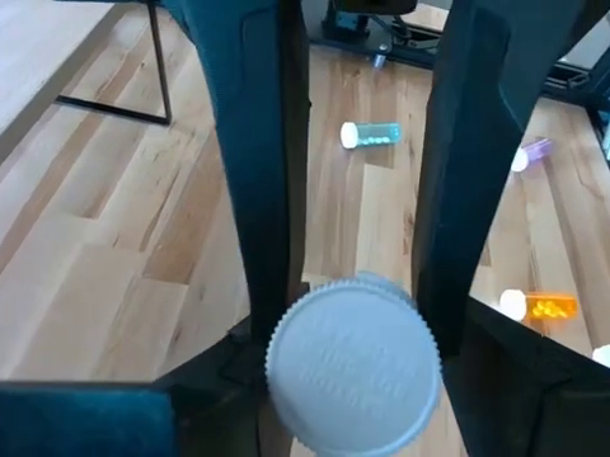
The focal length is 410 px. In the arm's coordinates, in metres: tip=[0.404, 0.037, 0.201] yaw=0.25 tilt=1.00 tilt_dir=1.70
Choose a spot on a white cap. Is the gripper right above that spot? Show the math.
White cap: pixel (353, 357)
Spot straight below the gripper: (378, 303)
Offset right in the picture ≈ -0.014 m
Offset up in the picture ≈ -0.026 m
Picture right, in the arm's axes = (cos(yaw), sin(yaw)) = (cos(0.25), sin(0.25)) = (0.969, 0.247)
Picture up, in the arm's axes = (-sin(yaw), cos(yaw)) = (-0.247, 0.969)
Move = offset right × picture right + offset up × picture up = -0.014 × (0.969, 0.247) + (-0.026) × (-0.247, 0.969) = (-0.007, -0.029) m
New position = tip + move = (0.404, 0.037) + (-0.007, -0.029) = (0.397, 0.008) m
Length of the move = √((-0.007)² + (-0.029)²) = 0.030 m
Lined up (within 0.02 m)? 0.030 ≥ 0.02, so no
